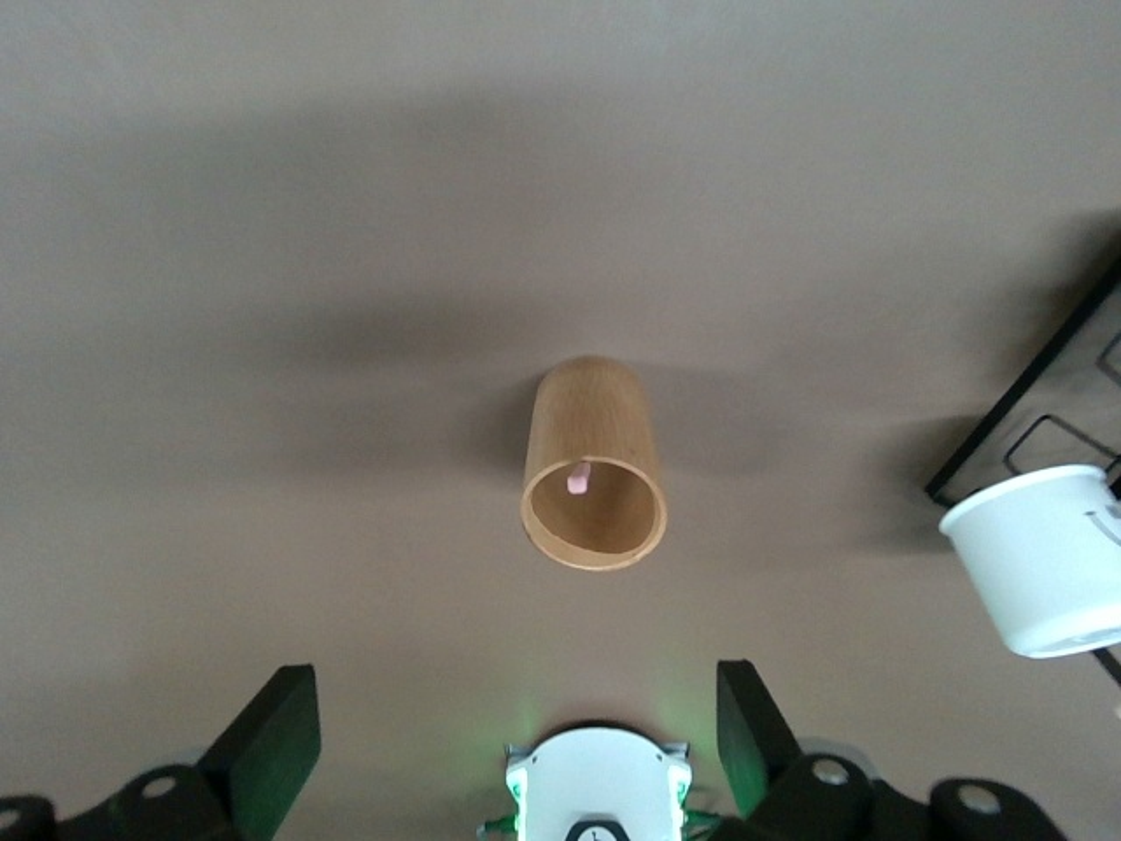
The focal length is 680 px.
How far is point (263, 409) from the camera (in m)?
0.492
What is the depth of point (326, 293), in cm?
44.7
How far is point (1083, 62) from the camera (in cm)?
36.9
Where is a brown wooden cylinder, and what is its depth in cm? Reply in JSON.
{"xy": [589, 410], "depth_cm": 41.0}
